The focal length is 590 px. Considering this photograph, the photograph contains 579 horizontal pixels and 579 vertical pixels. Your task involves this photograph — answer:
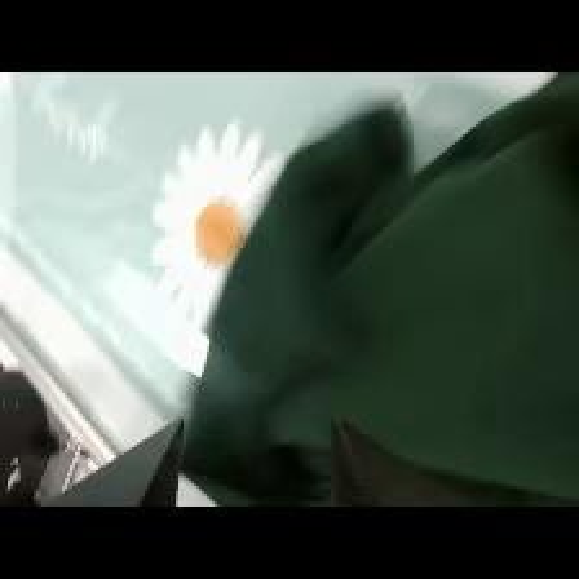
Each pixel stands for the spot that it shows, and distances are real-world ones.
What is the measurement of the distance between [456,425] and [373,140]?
148 millimetres

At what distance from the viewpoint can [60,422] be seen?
0.528 metres

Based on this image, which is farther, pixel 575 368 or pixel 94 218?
pixel 94 218

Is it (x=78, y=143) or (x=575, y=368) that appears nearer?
(x=575, y=368)

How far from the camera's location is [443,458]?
0.298m

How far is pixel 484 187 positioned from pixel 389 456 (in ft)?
0.521

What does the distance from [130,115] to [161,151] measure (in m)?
0.042

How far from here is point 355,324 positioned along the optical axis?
0.314 meters

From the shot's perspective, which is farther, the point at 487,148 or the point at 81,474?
the point at 81,474

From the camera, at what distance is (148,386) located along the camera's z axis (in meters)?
0.447

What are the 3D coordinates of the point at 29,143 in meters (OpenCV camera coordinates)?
(-0.191, -0.154, 0.513)

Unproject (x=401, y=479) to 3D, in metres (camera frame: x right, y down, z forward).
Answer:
(0.037, 0.039, 0.145)

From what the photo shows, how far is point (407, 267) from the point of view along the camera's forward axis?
293 millimetres

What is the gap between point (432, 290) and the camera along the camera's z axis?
0.941ft

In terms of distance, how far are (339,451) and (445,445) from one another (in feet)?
0.461

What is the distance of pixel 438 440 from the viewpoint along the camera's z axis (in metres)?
0.298

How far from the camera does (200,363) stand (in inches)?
16.00

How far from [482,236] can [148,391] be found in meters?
0.270

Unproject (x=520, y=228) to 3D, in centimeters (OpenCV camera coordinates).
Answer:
(11.9, -4.1, 26.2)

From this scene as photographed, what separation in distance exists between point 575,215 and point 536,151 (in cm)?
3.2

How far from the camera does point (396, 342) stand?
30.3cm
